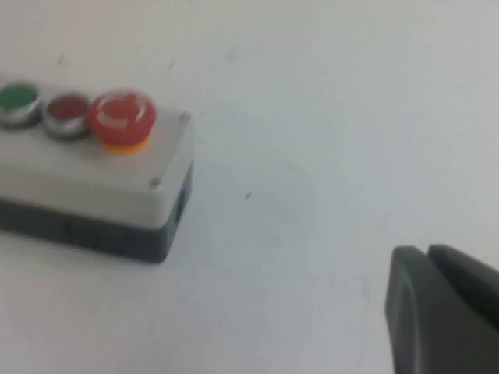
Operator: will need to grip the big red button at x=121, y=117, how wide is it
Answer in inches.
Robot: 1.5 inches.
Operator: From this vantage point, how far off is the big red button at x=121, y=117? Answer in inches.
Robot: 10.7 inches.
